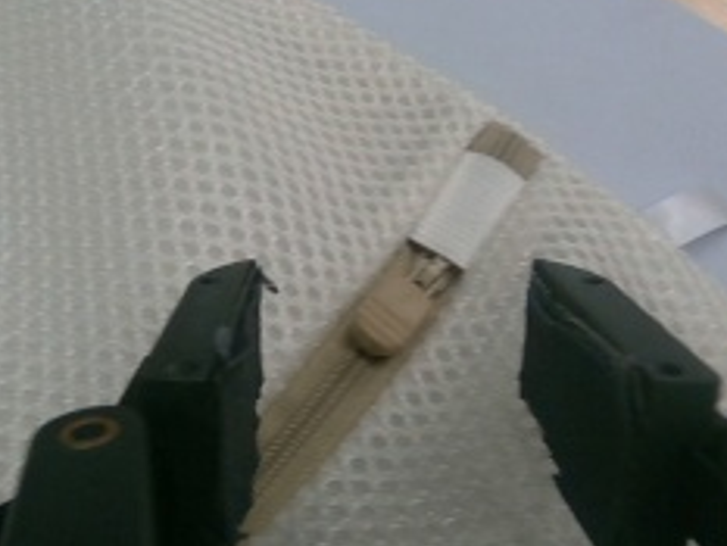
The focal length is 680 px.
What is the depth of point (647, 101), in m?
0.16
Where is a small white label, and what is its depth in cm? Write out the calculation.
Pixel: (687, 216)
Opposite edges: (680, 191), (703, 239)
Span in the image = sqrt((703 - 680)^2 + (239 - 191)^2) = 53 px
Physical span ≈ 1.2 cm
Distance from the camera = focal length * physical span / span in the image = 680 * 1.2 / 53 = 15.4 cm
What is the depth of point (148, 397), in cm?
7.0
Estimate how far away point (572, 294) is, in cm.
8.7
